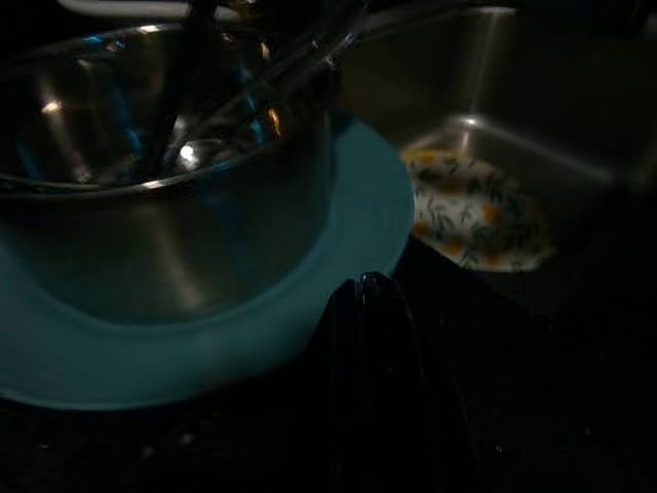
Query: Pick the farther one: point (x=541, y=314) or the bowl at (x=155, y=195).
A: the bowl at (x=155, y=195)
B: point (x=541, y=314)
Result: B
Query: Where along the depth axis is point (x=451, y=206), counting from the camera?
A: 235 millimeters
B: 409 millimeters
Result: B
Query: For this image, determine the depth of point (x=47, y=318).
A: 37 millimeters
B: 78 millimeters
C: 354 millimeters
D: 166 millimeters
Result: D
Query: Depth-wise, how much farther is point (x=455, y=229) than point (x=304, y=263)?
A: 133 millimeters
B: 203 millimeters
C: 310 millimeters
Result: B
Query: Depth to point (x=11, y=354), please.
A: 308 millimeters
B: 623 millimeters
C: 152 millimeters
Result: C
Query: Measure point (x=11, y=354) to the bowl at (x=155, y=195), straight line.
A: 88 millimeters
B: 156 millimeters
Result: A
Query: What's the distance to point (x=243, y=294) from the camera position?
A: 176 millimeters
B: 327 millimeters
Result: A
